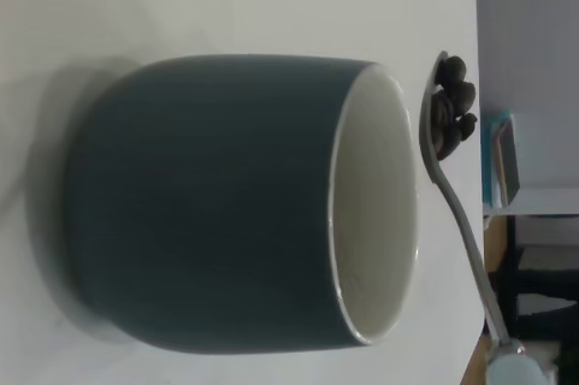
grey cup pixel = (213, 202)
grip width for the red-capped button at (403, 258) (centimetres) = Not in this picture.
